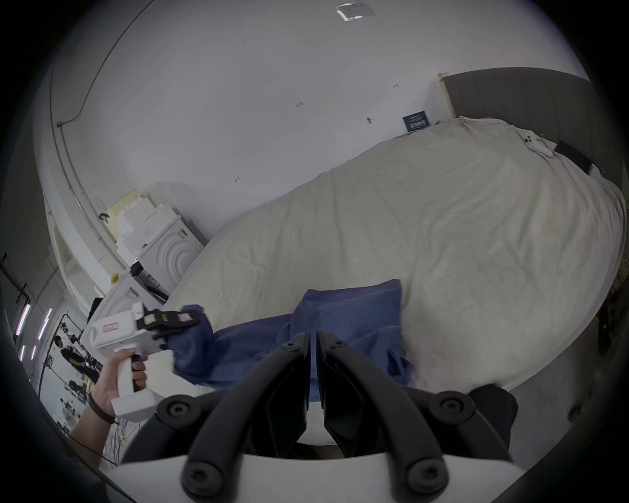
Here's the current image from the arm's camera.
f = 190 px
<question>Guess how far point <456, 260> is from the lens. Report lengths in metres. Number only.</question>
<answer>0.254</answer>
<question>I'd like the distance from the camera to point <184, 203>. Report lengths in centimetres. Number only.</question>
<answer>133.5</answer>
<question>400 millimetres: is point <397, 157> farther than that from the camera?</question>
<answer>Yes.</answer>
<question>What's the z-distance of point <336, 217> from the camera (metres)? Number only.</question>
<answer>0.548</answer>
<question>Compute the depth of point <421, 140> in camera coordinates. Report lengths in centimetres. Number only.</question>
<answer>69.8</answer>
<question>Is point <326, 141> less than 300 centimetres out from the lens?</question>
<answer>Yes.</answer>
